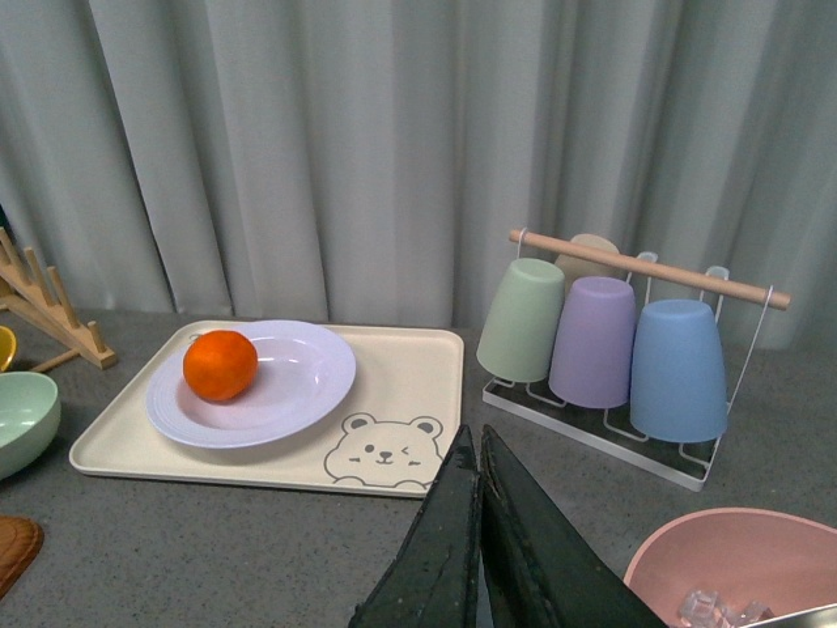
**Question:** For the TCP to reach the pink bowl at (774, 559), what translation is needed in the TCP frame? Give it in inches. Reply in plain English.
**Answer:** My fingers reach the pink bowl once I move 8.7 inches to the right, 9.1 inches down and 5.4 inches forward.

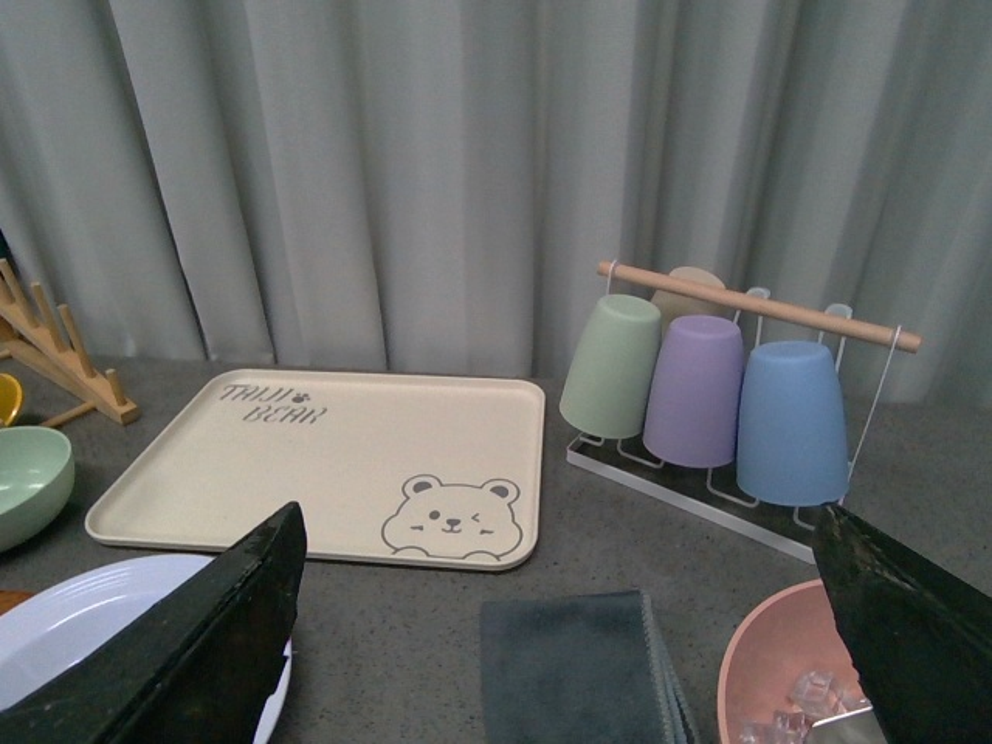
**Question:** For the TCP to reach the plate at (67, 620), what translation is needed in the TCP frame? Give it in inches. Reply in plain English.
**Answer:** My fingers reach the plate at (67, 620) once I move 11.6 inches to the left, 10.8 inches down and 7.7 inches forward.

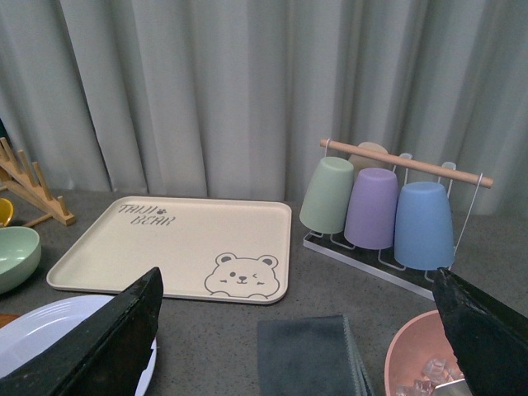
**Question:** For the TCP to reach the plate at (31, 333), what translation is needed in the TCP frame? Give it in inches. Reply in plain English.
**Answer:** My fingers reach the plate at (31, 333) once I move 11.7 inches to the left, 10.8 inches down and 7.5 inches forward.

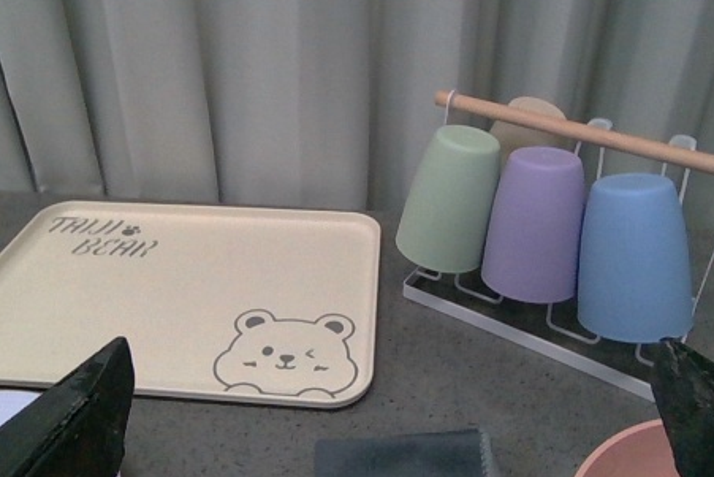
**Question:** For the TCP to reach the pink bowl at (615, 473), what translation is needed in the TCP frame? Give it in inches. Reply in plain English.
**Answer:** My fingers reach the pink bowl once I move 5.7 inches to the right, 8.5 inches down and 5.6 inches forward.

